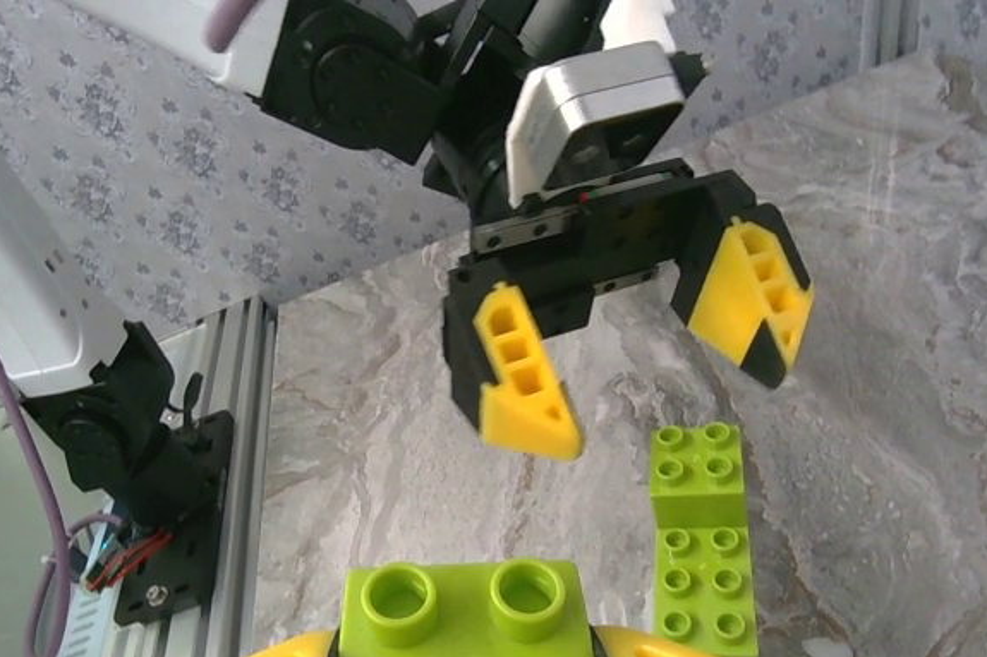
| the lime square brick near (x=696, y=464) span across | 3 cm. |
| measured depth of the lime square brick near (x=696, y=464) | 24 cm. |
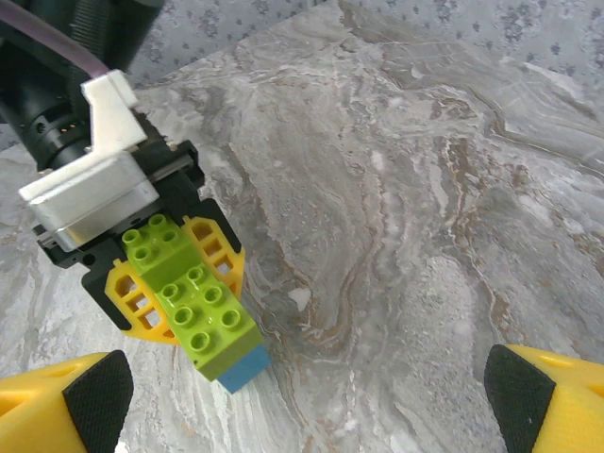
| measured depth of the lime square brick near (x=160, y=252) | 20 cm. |
